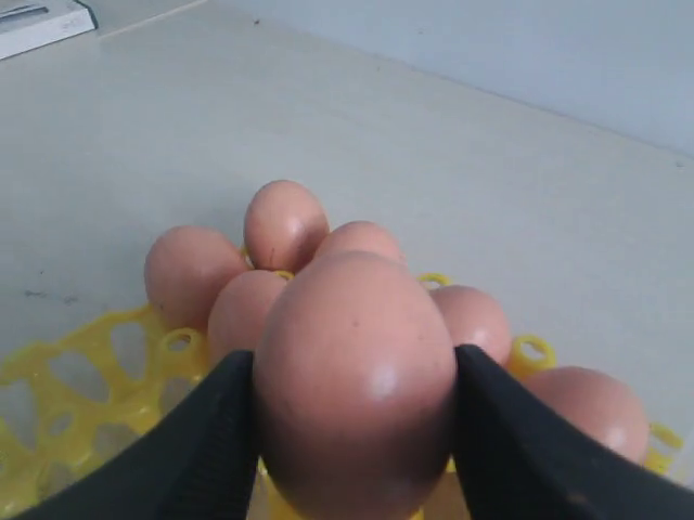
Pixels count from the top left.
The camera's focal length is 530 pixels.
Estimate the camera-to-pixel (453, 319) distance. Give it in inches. 7.1 inches
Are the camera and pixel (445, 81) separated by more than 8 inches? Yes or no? yes
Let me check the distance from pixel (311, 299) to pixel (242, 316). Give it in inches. 3.7 inches
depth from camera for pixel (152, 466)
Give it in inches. 2.9 inches
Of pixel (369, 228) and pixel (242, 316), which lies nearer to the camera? pixel (242, 316)
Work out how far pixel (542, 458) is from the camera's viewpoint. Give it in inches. 2.9 inches
